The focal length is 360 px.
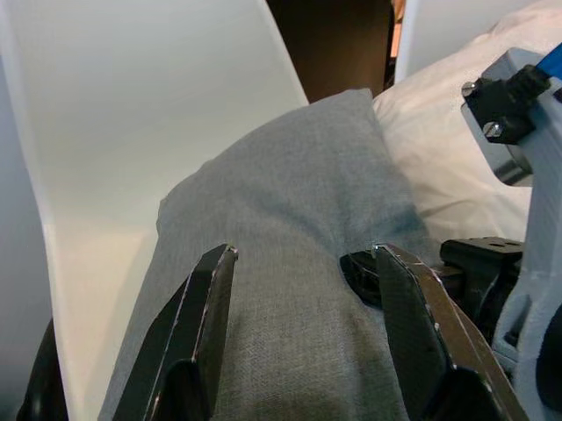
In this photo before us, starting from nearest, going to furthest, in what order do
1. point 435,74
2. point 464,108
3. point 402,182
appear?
point 464,108, point 402,182, point 435,74

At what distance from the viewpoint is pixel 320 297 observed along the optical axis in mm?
190

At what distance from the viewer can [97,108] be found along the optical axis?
414mm

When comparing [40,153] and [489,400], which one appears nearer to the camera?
[489,400]

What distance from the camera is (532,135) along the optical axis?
0.12m

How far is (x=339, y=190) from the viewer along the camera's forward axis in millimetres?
256

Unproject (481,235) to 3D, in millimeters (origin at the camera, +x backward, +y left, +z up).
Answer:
(-239, -132, -17)

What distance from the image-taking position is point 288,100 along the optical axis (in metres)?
0.51

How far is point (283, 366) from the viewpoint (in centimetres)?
16.0

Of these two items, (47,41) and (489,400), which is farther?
(47,41)

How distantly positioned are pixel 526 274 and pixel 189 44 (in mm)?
437

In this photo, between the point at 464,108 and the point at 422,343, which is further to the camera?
the point at 464,108

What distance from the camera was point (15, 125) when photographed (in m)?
0.39

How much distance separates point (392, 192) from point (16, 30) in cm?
40.4

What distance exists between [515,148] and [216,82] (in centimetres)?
40.0

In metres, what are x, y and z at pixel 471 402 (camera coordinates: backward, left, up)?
(-0.066, -0.035, -0.036)

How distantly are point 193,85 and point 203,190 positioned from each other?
0.666 feet

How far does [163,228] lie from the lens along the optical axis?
31.7 cm

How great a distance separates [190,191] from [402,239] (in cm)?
19.4

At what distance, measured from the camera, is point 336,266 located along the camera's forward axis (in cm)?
21.7

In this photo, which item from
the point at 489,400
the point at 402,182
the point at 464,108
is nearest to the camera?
the point at 489,400

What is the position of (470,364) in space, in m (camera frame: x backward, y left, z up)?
(-0.067, -0.035, -0.029)
